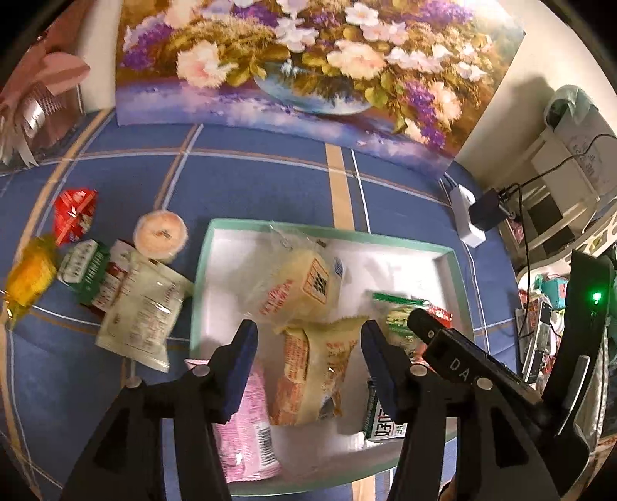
Input: Check whether the distance from the camera to point (134, 214) is below 3 in.
Output: No.
Input: please estimate depth for point (151, 126)
Output: About 10.1 in.
Input: Is point (430, 255) nearer to the point the photo was taken from than point (499, 283)?
Output: Yes.
Input: checking depth order, point (307, 413) or point (224, 168) nearer the camera?
Output: Point (307, 413).
